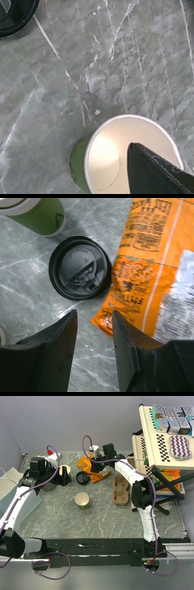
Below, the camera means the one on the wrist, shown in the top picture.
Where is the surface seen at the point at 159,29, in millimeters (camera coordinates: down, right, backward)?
(-86, 78, -455)

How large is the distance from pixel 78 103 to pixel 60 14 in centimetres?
10.9

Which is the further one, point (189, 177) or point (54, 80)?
point (54, 80)

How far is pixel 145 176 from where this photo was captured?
12.2 centimetres

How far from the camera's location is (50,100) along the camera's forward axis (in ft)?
1.279

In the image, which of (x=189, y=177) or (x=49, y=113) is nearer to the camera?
(x=189, y=177)

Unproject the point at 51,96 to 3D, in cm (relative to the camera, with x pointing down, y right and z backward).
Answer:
(-0.1, -5.3, -39.1)

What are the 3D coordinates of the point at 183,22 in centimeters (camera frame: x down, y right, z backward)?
(-9.7, 11.1, -46.9)

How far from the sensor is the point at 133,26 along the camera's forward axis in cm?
44.3

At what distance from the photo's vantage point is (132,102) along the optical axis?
42.5 centimetres

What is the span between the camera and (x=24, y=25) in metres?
0.360

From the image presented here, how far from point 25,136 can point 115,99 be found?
116mm

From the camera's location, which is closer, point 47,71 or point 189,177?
point 189,177

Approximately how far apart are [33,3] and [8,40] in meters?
0.053

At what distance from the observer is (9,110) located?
372 mm

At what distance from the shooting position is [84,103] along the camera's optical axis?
1.324 ft

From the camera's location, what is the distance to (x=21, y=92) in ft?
1.247

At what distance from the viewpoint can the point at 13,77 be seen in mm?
380

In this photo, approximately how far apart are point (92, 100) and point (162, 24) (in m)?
0.142

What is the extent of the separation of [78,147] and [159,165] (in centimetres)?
22.7

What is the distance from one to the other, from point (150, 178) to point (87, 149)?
0.172 m
